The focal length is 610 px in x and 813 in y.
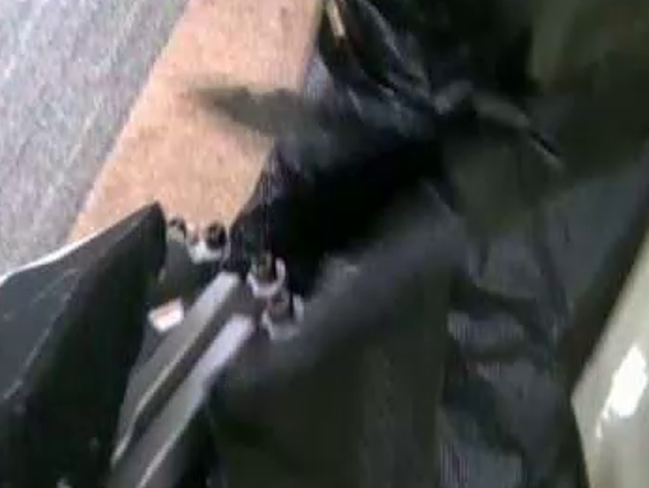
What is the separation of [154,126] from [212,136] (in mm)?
66

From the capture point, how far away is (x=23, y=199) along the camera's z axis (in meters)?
0.619

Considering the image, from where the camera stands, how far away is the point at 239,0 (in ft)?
2.104

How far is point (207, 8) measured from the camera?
649 mm

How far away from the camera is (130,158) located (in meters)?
0.600

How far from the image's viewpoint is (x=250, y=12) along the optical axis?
63.2cm

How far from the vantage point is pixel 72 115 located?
644 mm

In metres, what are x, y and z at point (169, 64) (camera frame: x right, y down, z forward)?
(-0.159, -0.139, 0.633)

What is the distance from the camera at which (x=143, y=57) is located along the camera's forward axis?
25.60 inches

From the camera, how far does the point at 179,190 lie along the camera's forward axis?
0.572 meters

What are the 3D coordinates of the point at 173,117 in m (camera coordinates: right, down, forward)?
(-0.148, -0.094, 0.606)

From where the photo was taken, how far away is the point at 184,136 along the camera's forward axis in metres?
0.594

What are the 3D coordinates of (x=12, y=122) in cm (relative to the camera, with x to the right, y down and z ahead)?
(-33.2, -9.7, 66.0)
